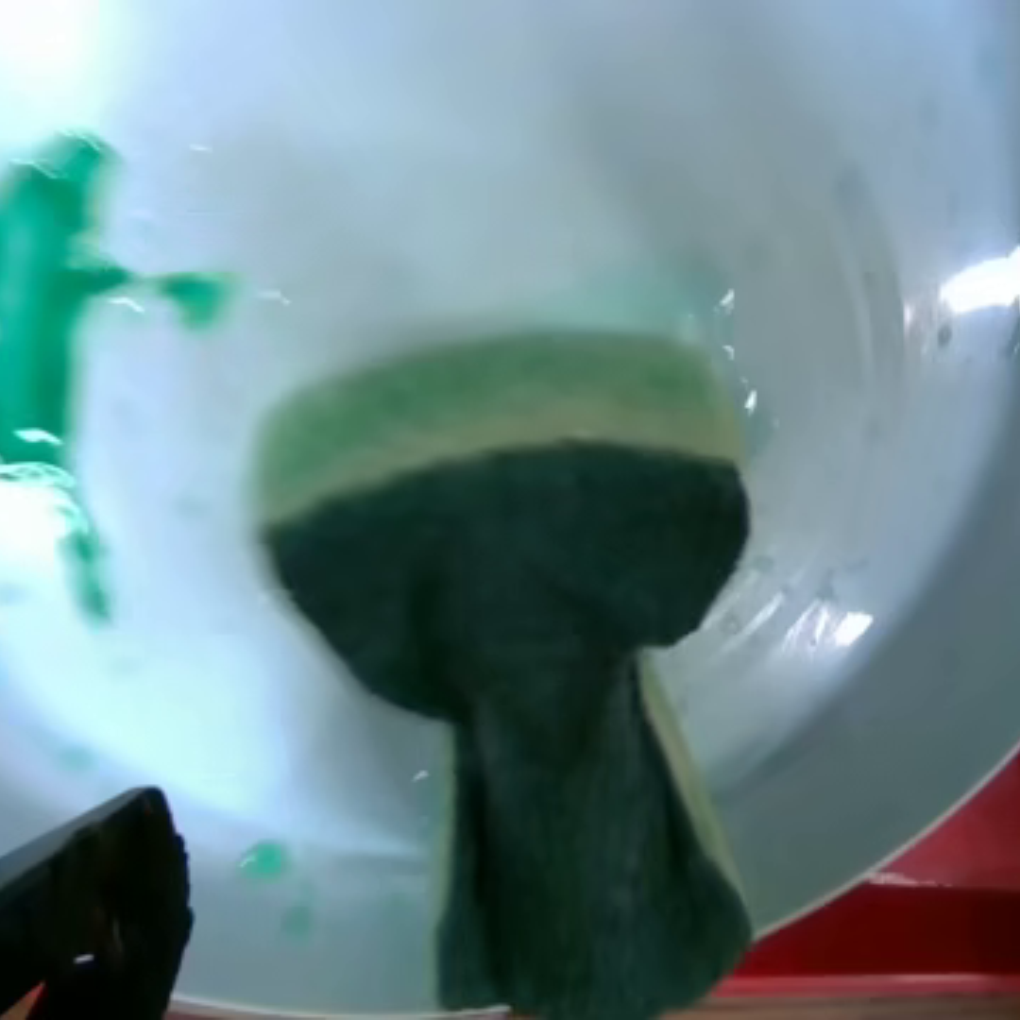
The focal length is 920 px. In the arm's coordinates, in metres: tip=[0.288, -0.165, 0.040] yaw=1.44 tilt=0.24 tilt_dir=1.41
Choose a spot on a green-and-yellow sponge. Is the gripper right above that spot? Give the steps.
Green-and-yellow sponge: at (531, 653)
Going straight down, the gripper lands at: (602, 729)
Offset right in the image ≈ -0.008 m
Offset up in the image ≈ 0.013 m
Image right, in the arm's axes = (cos(yaw), sin(yaw)) = (cos(1.44), sin(1.44)) = (0.130, 0.991)
Image up, in the arm's axes = (-sin(yaw), cos(yaw)) = (-0.991, 0.130)
Move = offset right * image right + offset up * image up = -0.008 * (0.130, 0.991) + 0.013 * (-0.991, 0.130) = (-0.014, -0.006) m
Target = tip + move = (0.288, -0.165) + (-0.014, -0.006) = (0.274, -0.171) m
Length of the move = sqrt((-0.014)^2 + (-0.006)^2) = 0.015 m
Lined up (within 0.02 m)? 0.015 < 0.02, so yes
